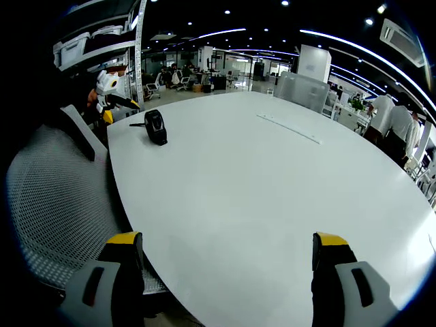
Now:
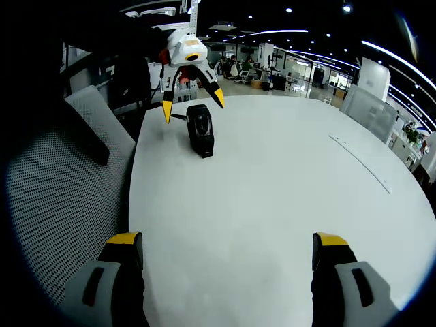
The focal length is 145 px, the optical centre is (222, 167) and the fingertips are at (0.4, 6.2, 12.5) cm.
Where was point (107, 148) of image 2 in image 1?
[92, 149]
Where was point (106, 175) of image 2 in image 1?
[95, 169]
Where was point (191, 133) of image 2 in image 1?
[149, 131]
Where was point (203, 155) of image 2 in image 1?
[161, 144]
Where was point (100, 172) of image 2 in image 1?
[89, 167]
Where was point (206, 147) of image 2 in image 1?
[162, 138]
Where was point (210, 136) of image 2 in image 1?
[163, 130]
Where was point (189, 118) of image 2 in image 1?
[147, 120]
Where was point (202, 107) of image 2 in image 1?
[155, 111]
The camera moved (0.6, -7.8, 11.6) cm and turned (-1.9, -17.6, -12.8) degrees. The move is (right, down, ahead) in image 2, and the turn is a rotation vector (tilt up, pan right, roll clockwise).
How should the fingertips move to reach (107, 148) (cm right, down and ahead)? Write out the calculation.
Match in image 1: (92, 149)
Lens distortion: too large to triangulate
Estimated depth ≈ 20.4 cm
Right of the camera ≈ -21.5 cm
Down from the camera ≈ -3.6 cm
Offset = (right, down, depth) - fingertips = (-21.5, -3.6, 20.4) - (0.4, 6.2, 12.5) = (-21.9, -9.8, 7.9) cm
Would closing now pinch that exact spot? no
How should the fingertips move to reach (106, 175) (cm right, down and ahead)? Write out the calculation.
Match in image 1: (95, 169)
Lens distortion: too large to triangulate
Estimated depth ≈ 20.0 cm
Right of the camera ≈ -21.1 cm
Down from the camera ≈ 1.4 cm
Offset = (right, down, depth) - fingertips = (-21.1, 1.4, 20.0) - (0.4, 6.2, 12.5) = (-21.5, -4.8, 7.5) cm
Would closing now pinch that exact spot? no
